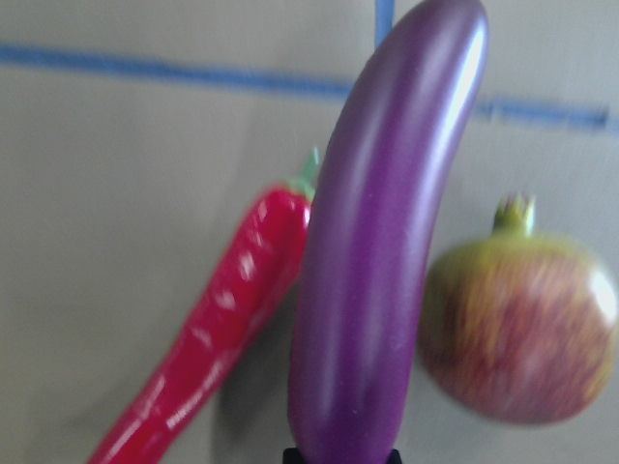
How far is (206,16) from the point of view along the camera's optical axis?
25.8 centimetres

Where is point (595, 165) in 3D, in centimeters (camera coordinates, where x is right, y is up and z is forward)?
(18.0, 4.3, 28.3)

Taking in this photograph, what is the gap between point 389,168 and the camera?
4.33 inches

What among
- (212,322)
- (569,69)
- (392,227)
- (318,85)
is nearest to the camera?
(392,227)

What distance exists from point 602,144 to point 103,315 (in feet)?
1.026

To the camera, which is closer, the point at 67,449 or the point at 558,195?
the point at 67,449

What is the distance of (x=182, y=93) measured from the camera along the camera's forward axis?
252 millimetres

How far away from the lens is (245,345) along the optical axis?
22.0 cm

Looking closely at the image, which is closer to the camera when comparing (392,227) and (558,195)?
(392,227)

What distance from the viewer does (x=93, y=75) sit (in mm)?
245

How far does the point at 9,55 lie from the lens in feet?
0.786

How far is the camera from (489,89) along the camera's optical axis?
278 mm

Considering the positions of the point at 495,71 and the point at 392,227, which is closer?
the point at 392,227

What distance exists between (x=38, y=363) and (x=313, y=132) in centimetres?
18.9

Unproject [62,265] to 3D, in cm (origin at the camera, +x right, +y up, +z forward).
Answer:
(-12.7, -1.6, 23.1)

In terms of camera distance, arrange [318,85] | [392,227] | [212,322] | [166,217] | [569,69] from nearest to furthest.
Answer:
[392,227]
[212,322]
[166,217]
[318,85]
[569,69]

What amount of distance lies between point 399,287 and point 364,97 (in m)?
0.050

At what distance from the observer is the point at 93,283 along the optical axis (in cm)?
23.3

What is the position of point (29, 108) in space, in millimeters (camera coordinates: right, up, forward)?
(-149, 67, 238)

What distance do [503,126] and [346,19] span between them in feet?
0.379

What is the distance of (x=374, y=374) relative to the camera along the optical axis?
0.378ft

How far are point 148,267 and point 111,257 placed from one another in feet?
0.064

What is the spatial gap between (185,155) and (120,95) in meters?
0.048
